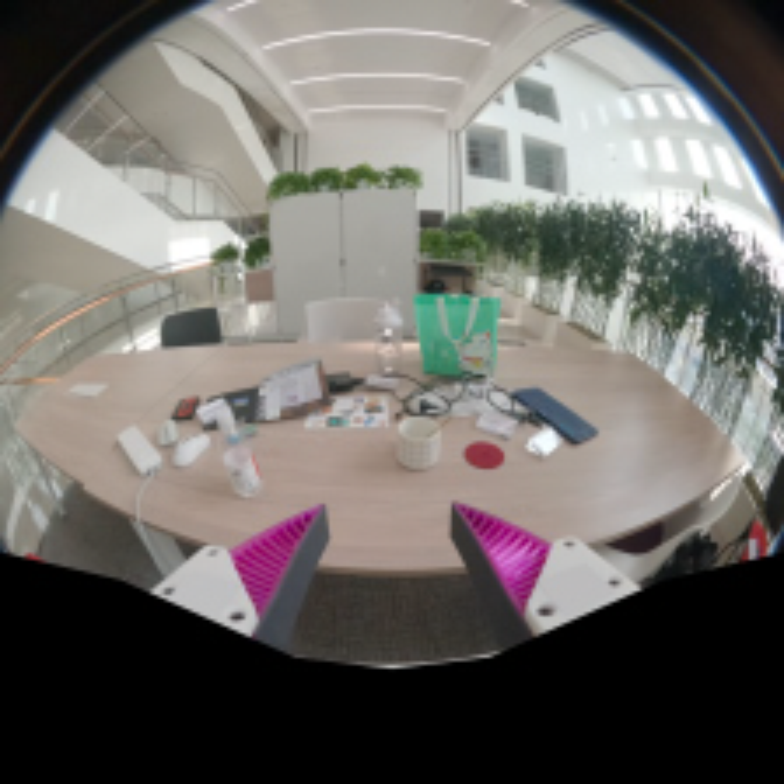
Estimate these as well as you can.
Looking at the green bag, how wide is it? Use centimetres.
24.0
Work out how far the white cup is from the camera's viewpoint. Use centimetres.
57.7
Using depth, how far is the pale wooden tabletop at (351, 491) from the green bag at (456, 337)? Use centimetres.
57.4
